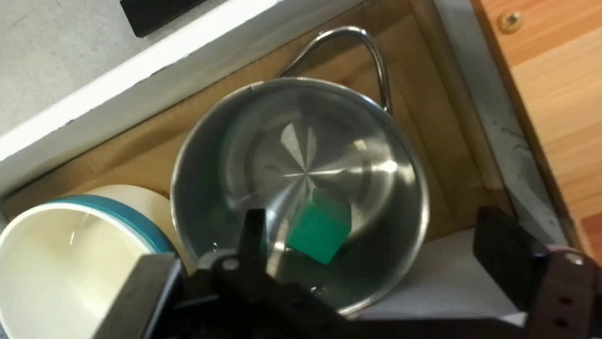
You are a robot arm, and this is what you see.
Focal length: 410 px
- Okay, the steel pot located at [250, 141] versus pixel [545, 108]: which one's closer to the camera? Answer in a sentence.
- Between the steel pot located at [250, 141] and pixel [545, 108], the one closer to the camera is pixel [545, 108].
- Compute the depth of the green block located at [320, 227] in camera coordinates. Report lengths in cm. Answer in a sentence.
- The picture puts the green block located at [320, 227] at a depth of 23.4 cm.
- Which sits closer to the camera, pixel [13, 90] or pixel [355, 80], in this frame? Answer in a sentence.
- Measured from the camera, the closer of pixel [13, 90] and pixel [355, 80] is pixel [355, 80].
